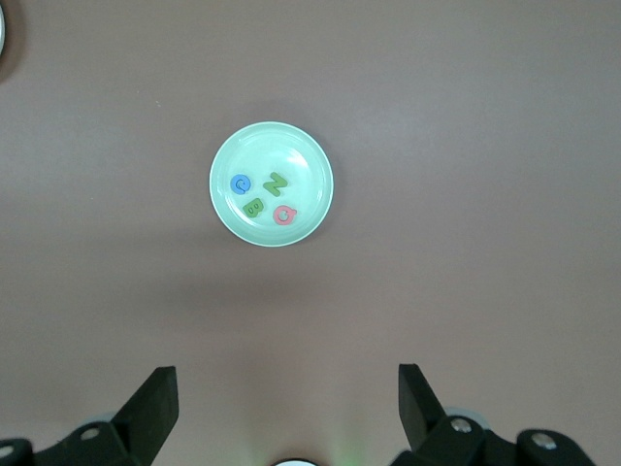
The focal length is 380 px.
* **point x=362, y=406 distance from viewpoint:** 0.69 m
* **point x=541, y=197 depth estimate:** 0.61 m
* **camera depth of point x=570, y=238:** 0.62 m
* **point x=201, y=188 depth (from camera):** 0.63 m
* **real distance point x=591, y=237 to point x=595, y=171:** 0.11 m
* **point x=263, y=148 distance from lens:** 0.61 m
